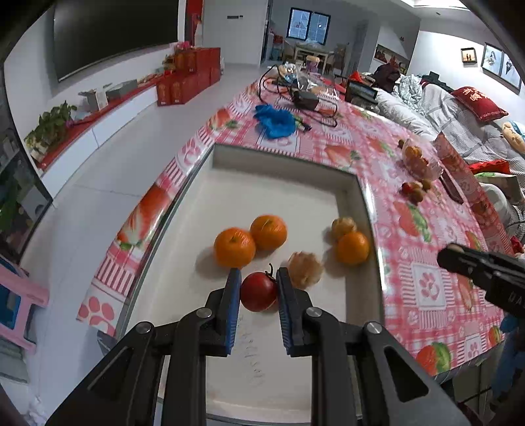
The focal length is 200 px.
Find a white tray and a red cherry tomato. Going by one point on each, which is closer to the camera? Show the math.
White tray: at (230, 360), depth ~ 13.6 cm
Red cherry tomato: at (259, 291), depth ~ 10.3 cm
Compare the depths: 10.3 < 13.6
Answer: red cherry tomato
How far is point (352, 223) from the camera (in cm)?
20.8
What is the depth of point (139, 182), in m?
1.012
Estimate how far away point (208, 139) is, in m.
0.307
